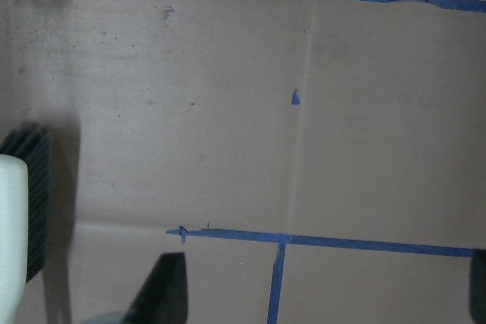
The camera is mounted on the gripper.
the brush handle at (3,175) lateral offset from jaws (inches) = left by 10
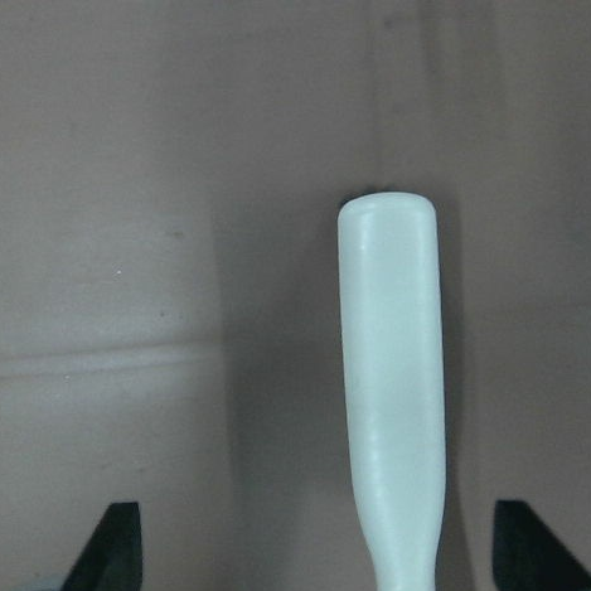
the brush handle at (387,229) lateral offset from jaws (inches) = right by 1
